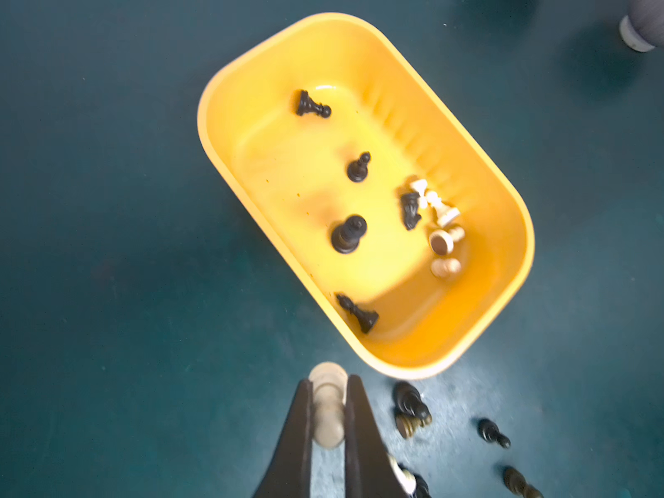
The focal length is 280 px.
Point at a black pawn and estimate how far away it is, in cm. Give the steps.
Position in the image: (308, 106)
Endpoints: (298, 102), (330, 109)
Size in the image = √((330 − 298)² + (109 − 102)²) = 33 px
Real size ≈ 3.0 cm
Depth = focal length × real size / size in the image = 280 × 3.0 / 33 = 25.5 cm
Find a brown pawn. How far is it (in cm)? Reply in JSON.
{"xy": [516, 483], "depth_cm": 21.9}
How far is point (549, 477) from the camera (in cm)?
23.3
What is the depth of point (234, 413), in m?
0.215
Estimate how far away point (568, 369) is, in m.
0.253
